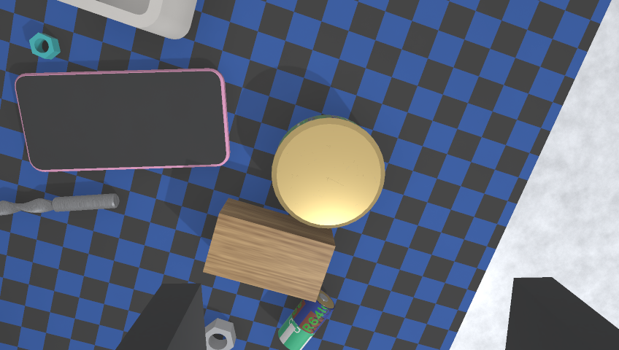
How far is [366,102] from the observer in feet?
1.01

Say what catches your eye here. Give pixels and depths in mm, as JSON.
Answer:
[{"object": "battery", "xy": [305, 321], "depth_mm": 325}, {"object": "block", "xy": [269, 250], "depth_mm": 295}, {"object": "can", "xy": [328, 171], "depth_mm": 286}, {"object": "nut", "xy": [222, 329], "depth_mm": 338}, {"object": "phone", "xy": [124, 119], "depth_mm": 300}]

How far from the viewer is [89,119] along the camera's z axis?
0.30m

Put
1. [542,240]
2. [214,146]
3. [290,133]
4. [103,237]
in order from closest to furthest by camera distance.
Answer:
[290,133] < [214,146] < [103,237] < [542,240]

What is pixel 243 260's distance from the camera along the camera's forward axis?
296 mm

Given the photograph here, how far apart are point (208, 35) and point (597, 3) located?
0.975 feet

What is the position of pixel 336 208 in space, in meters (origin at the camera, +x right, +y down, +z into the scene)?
(0.020, 0.026, 0.293)

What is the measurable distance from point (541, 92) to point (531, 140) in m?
0.04

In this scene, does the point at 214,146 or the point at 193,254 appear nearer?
the point at 214,146

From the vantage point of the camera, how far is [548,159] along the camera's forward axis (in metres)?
1.04

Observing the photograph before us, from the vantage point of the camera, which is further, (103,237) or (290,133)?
(103,237)

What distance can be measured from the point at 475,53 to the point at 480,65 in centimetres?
1.1

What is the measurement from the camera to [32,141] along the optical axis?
302 millimetres

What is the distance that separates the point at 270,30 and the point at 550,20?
0.21 meters

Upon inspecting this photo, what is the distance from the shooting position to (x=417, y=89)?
308 millimetres

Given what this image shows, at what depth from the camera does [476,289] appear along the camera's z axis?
351 mm

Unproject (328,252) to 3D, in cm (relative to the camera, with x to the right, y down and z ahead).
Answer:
(1.5, 5.9, 29.6)

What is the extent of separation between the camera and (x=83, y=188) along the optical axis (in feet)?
1.05
